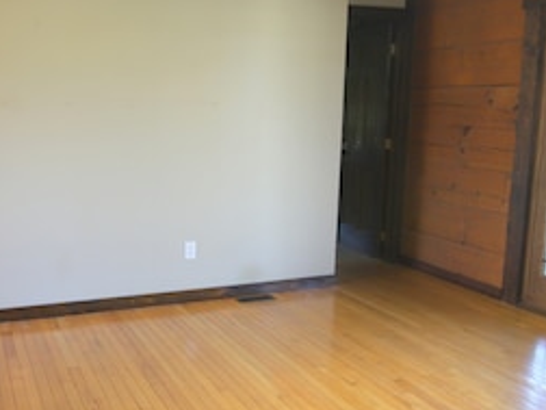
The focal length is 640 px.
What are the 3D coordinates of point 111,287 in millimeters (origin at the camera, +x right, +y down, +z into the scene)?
(-1120, 571, 4296)

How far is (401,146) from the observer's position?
5.73 metres

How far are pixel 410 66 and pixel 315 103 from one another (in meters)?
1.23

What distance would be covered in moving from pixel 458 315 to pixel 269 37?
235cm

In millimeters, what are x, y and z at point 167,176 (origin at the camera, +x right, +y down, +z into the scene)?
(-735, -189, 4363)

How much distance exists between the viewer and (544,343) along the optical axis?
3908 mm

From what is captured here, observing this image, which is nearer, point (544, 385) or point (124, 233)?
point (544, 385)

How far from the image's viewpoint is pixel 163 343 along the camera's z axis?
12.2 ft

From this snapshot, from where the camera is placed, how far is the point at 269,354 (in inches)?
143

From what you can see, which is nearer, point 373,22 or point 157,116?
point 157,116

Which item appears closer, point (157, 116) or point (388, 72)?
point (157, 116)

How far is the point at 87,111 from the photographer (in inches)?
160

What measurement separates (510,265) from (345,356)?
1702mm

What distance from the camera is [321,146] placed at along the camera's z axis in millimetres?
4907

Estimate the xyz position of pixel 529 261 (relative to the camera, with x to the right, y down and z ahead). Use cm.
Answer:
(179, 40, 455)

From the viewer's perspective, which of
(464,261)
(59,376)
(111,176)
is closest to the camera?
(59,376)

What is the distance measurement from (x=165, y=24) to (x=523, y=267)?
2.99 metres

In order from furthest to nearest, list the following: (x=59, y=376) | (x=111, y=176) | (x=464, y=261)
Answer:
(x=464, y=261) → (x=111, y=176) → (x=59, y=376)

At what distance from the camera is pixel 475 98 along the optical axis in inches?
196

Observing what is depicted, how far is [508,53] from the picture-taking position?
4667 millimetres

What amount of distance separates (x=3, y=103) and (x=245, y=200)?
1.76 m

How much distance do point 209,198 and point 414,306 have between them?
1.66 m

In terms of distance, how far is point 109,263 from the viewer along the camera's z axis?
4.26 metres
